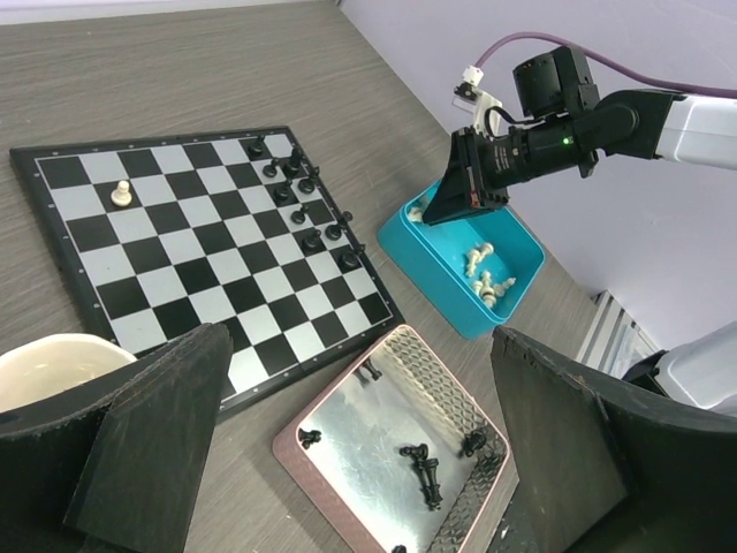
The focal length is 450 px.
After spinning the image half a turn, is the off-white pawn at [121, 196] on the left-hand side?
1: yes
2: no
2
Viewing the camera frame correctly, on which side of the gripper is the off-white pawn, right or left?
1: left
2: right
1
